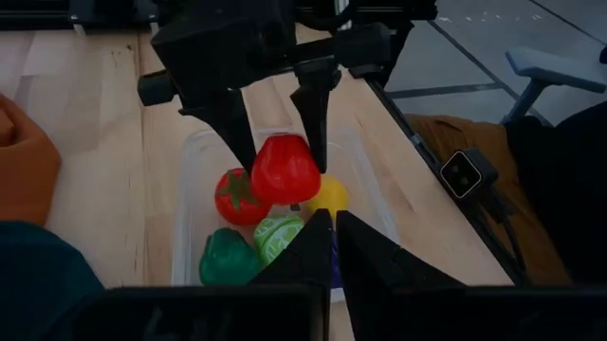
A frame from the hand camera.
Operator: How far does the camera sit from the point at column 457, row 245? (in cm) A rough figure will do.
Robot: 33 cm.
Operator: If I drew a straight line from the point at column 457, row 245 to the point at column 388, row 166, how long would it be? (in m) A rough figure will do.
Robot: 0.12 m.
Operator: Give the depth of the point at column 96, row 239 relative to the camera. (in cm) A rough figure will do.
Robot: 28 cm.
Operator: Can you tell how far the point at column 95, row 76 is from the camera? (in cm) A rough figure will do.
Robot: 42 cm.
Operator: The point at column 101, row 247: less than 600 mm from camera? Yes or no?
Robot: Yes.
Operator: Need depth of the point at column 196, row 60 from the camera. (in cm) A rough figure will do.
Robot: 15 cm.
